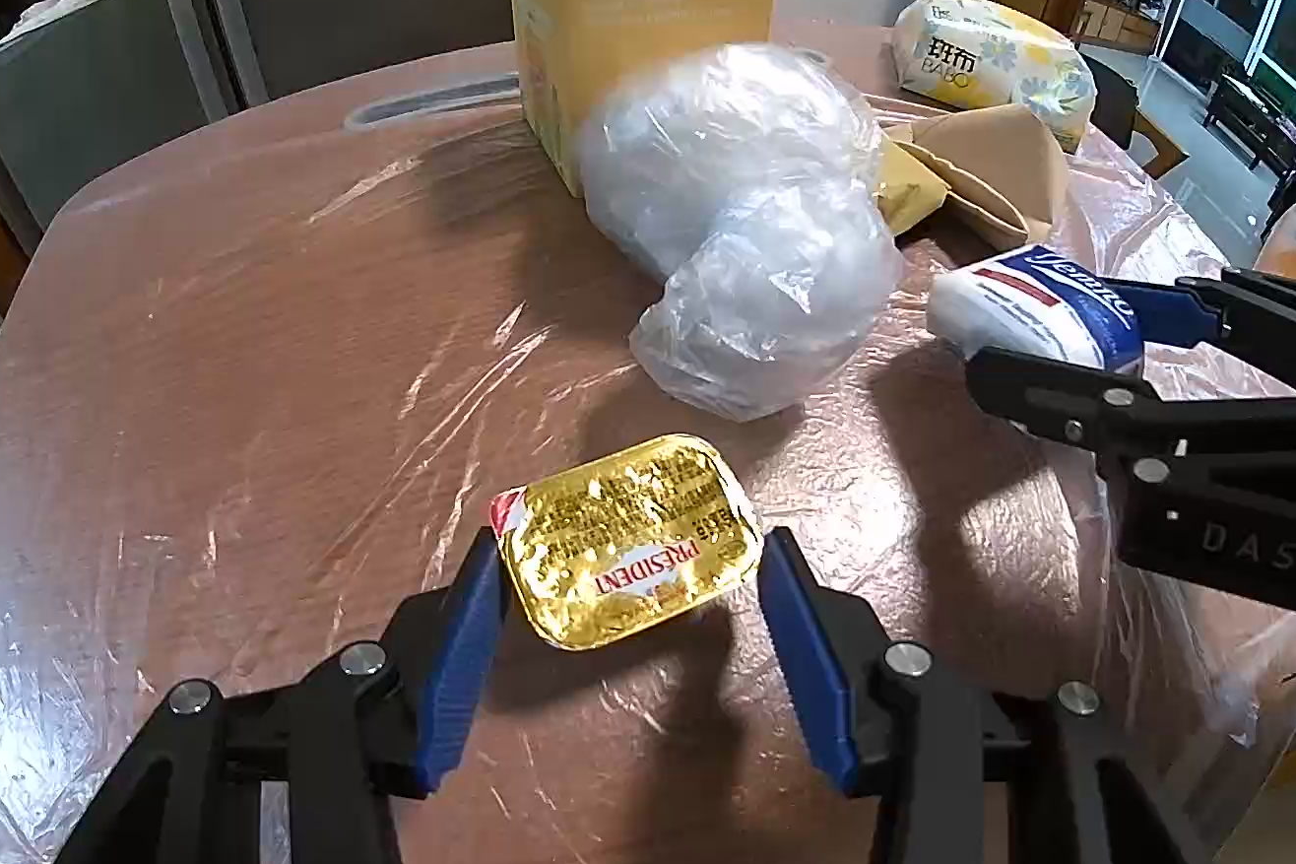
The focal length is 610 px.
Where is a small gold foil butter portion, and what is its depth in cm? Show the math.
Location: (625, 539)
Endpoints: (512, 584), (747, 499)
Apparent size = √((747 - 512)² + (584 - 499)²) = 250 px
True size ≈ 4.9 cm
Depth = focal length × true size / apparent size = 610 × 4.9 / 250 = 12.0 cm
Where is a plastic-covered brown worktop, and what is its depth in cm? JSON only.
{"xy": [244, 368], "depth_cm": 16.6}
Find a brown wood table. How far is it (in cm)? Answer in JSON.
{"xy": [618, 852], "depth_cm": 10.0}
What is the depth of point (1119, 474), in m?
0.092
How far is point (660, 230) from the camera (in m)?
0.154
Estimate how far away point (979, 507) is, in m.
0.147
